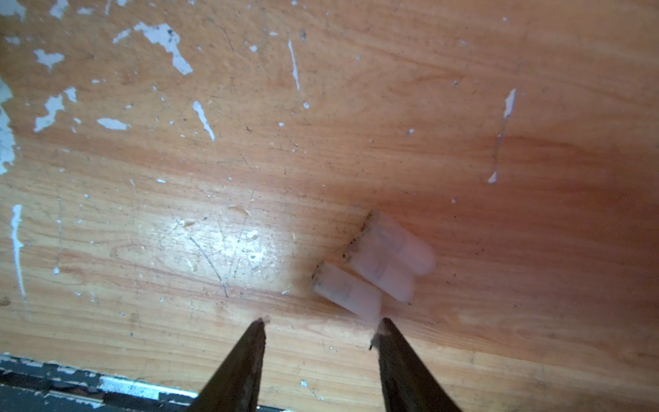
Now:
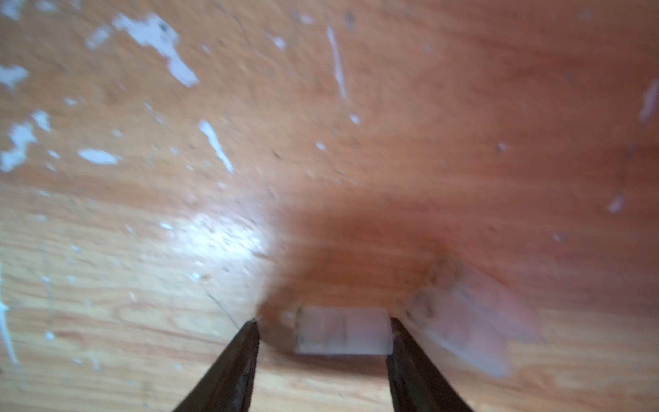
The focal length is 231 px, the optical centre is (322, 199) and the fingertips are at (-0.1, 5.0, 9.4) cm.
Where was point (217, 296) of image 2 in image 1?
[197, 239]
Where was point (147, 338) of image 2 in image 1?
[137, 274]
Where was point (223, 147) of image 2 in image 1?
[208, 121]
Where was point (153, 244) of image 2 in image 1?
[149, 195]
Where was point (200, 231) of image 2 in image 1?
[187, 186]
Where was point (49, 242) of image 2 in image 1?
[65, 190]
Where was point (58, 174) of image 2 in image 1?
[78, 136]
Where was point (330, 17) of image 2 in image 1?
[289, 33]
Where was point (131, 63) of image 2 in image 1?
[144, 55]
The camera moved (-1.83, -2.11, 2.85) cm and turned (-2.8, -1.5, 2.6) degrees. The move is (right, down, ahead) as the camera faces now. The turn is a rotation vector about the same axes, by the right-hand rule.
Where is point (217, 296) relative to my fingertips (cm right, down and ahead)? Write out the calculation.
In image 1: (197, 239)
Lens distortion: small
Corrected for the turn = (197, 239) rotated by (2.8, 1.5, -2.6) degrees = (207, 232)
Parallax in y = 232 - 296 = -64 px
Pixels from centre = 232 - 199 = 33 px
Depth = (focal length * move down - pixels from centre * move ahead) / parallax = (231 * (-2.11) - 33 * 2.85) / (-64) = (-487.41 - 94.05) / (-64) = -581.46 / (-64) = 9.1 cm
Right of the camera ~ -4.1 cm
Down from the camera ~ 3.6 cm
Offset = (right, down, depth) - fingertips = (-4.1, 3.6, 9.1) - (-0.1, 5.0, 9.4) = (-4.0, -1.4, -0.3) cm
Between the fingers? maybe
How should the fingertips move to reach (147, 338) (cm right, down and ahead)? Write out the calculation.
In image 1: (137, 274)
Lens distortion: small
Corrected for the turn = (137, 274) rotated by (2.8, 1.5, -2.6) degrees = (153, 268)
Parallax in y = 268 - 338 = -70 px
Pixels from centre = 268 - 199 = 69 px
Depth = (focal length * move down - pixels from centre * move ahead) / parallax = (231 * (-2.11) - 69 * 2.85) / (-70) = (-487.41 - 196.65) / (-70) = -684.06 / (-70) = 9.8 cm
Right of the camera ~ -7.4 cm
Down from the camera ~ 5.5 cm
Offset = (right, down, depth) - fingertips = (-7.4, 5.5, 9.8) - (-0.1, 5.0, 9.4) = (-7.3, 0.5, 0.4) cm
Between the fingers? no
